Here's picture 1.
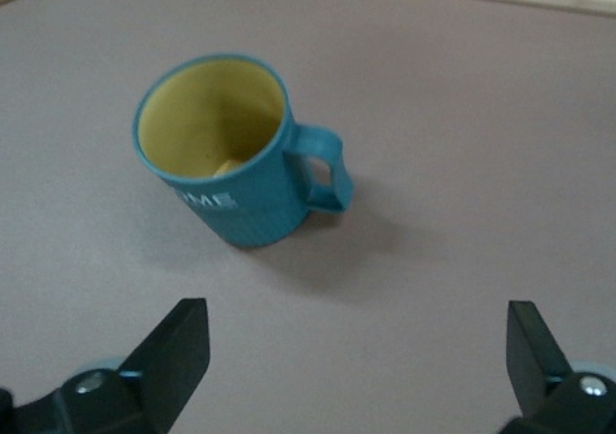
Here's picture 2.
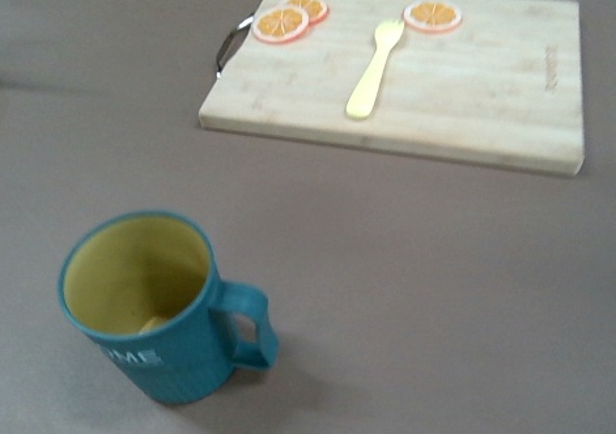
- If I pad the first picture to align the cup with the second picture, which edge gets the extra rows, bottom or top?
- Top
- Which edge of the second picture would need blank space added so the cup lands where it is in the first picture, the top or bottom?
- Bottom
